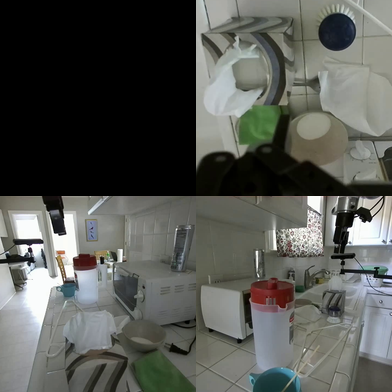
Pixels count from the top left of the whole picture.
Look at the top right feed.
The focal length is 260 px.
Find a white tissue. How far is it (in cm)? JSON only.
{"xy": [222, 87], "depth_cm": 30.6}
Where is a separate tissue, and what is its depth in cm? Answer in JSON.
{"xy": [358, 94], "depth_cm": 51.9}
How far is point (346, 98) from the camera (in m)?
0.52
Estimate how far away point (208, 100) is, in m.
0.31
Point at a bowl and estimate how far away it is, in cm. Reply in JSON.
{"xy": [317, 144], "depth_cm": 55.4}
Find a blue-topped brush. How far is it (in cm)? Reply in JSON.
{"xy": [337, 32], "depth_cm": 40.0}
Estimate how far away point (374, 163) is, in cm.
47.7
